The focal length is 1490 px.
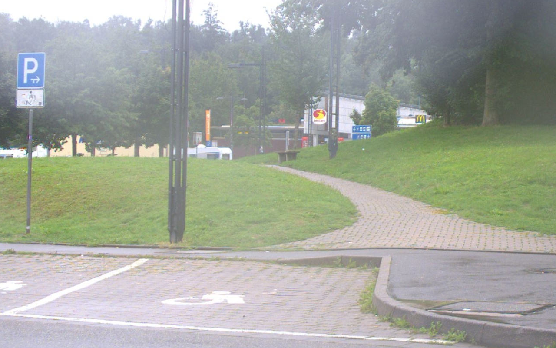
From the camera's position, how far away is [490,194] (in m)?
28.5

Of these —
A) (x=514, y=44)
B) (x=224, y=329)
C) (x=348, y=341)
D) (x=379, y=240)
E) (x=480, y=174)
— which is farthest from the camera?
(x=514, y=44)

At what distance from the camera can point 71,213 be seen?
27.8 metres

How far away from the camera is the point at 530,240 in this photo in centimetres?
2155

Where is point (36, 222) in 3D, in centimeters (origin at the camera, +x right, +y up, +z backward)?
(-449, -90, -2779)

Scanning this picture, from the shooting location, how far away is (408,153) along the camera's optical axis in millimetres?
41625

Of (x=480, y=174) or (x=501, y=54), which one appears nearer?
(x=480, y=174)

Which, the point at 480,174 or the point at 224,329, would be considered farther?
the point at 480,174

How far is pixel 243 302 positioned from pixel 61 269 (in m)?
4.82

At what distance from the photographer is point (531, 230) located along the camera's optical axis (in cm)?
2311

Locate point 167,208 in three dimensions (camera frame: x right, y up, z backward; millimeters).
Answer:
(-1987, -618, -26850)

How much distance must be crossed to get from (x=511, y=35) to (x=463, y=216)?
20855 millimetres

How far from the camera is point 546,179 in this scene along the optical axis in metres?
29.3

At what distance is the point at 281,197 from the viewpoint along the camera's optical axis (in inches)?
1054

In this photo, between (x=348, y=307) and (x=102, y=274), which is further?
(x=102, y=274)

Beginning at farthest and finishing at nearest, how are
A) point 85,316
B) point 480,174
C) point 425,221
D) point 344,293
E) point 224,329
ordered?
point 480,174, point 425,221, point 344,293, point 85,316, point 224,329

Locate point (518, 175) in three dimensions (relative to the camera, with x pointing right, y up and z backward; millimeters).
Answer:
(4889, -28, -30203)

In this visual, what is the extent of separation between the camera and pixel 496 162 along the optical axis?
33574 millimetres

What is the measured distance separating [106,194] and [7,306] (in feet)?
41.7

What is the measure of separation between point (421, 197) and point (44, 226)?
8.80m

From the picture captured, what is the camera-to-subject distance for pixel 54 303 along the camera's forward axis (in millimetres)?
15890

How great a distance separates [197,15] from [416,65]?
26.5 meters

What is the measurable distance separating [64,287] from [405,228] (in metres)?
7.90
